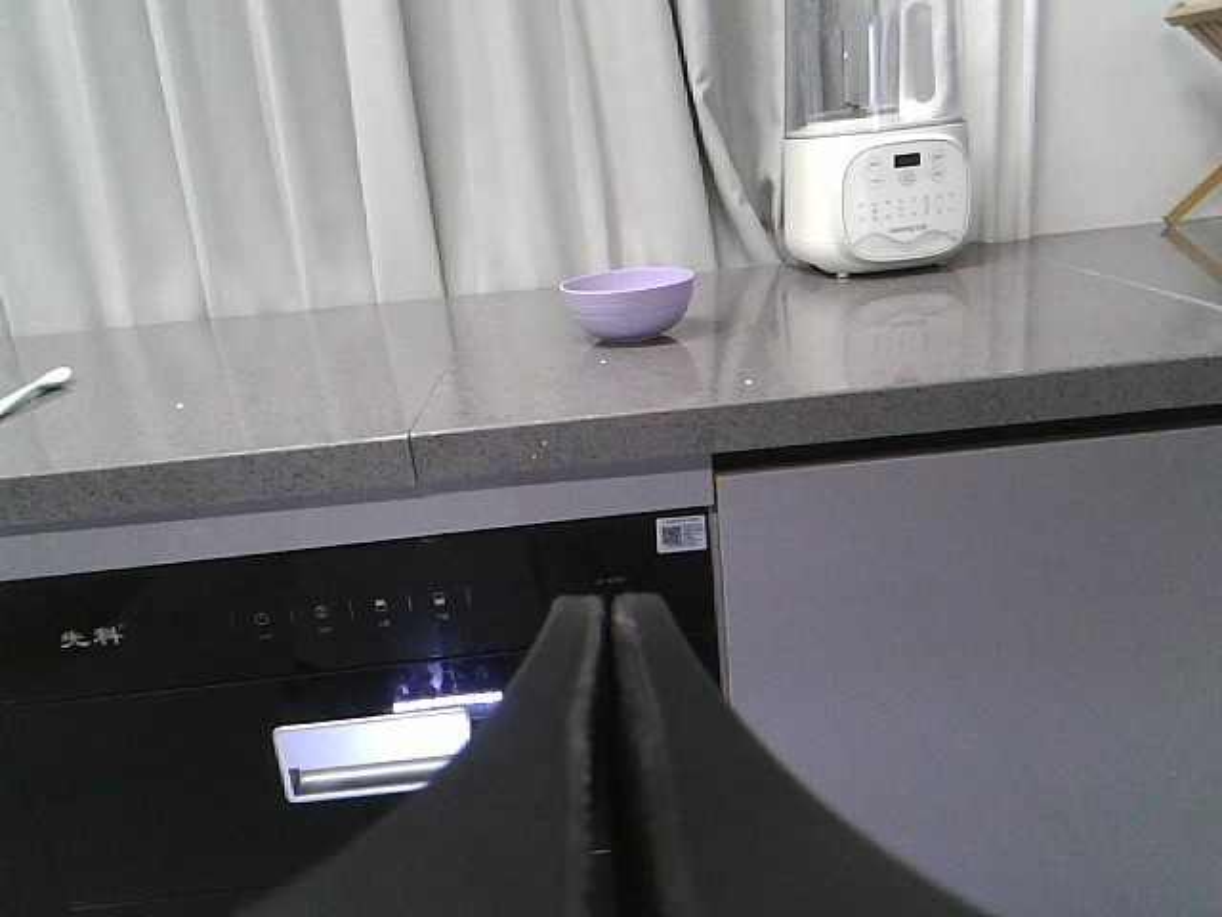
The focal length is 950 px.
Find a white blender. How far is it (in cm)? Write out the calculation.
Pixel: (875, 132)
Edges: (785, 137), (965, 137)
Apparent span = 965 - 785 = 180 px
True span ≈ 20.7 cm
Distance = focal length × true span / apparent span = 950 × 20.7 / 180 = 109.2 cm
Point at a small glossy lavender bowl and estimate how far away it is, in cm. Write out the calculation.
Pixel: (634, 304)
Edges: (569, 304), (688, 304)
Apparent span = 688 - 569 = 119 px
True span ≈ 11.4 cm
Distance = focal length × true span / apparent span = 950 × 11.4 / 119 = 91.0 cm
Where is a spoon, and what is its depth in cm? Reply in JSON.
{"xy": [48, 381], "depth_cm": 98.5}
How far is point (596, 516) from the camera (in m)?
0.761
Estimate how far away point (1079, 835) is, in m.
0.870
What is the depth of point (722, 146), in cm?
129.1
